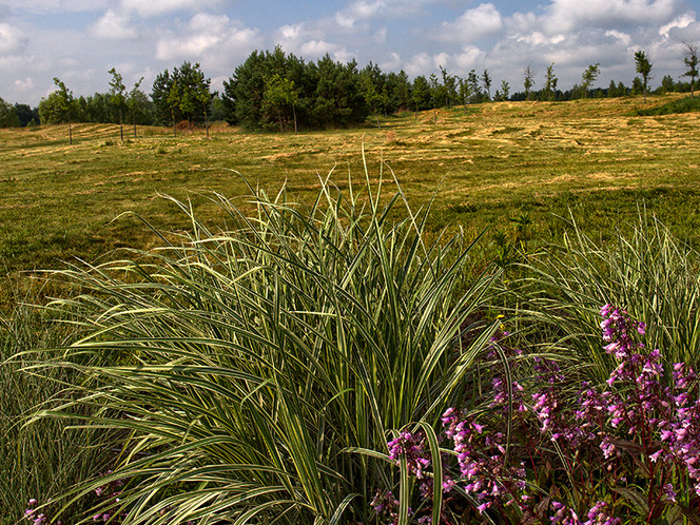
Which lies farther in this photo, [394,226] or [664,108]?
[664,108]

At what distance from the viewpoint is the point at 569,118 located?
102ft

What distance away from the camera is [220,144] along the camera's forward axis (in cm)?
2197

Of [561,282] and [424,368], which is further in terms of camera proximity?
[561,282]

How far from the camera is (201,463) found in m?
1.68

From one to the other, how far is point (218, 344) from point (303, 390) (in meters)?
0.30

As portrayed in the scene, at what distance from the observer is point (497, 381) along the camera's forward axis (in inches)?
61.6

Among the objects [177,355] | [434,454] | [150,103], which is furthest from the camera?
[150,103]

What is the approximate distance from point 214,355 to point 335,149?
17.0 metres

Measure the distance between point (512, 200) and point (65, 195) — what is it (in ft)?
26.9

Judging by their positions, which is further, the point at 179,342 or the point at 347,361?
the point at 179,342

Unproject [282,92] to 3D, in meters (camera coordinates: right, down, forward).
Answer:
(-3.30, -8.48, 30.18)

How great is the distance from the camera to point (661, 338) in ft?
6.33

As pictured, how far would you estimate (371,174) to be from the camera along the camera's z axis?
12401 mm

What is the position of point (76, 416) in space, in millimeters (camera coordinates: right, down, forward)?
(-611, 350, 1399)

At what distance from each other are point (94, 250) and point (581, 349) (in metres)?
5.91

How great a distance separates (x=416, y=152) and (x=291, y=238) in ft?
49.0

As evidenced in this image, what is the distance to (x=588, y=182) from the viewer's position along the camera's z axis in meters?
9.44

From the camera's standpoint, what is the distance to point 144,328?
1720mm

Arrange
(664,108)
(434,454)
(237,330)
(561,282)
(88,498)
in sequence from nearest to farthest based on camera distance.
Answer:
(434,454) < (237,330) < (88,498) < (561,282) < (664,108)

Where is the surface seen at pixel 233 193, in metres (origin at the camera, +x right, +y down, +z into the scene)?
(-1.95, -1.17, 10.36)

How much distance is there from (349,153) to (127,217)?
27.3ft

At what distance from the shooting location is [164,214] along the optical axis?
349 inches
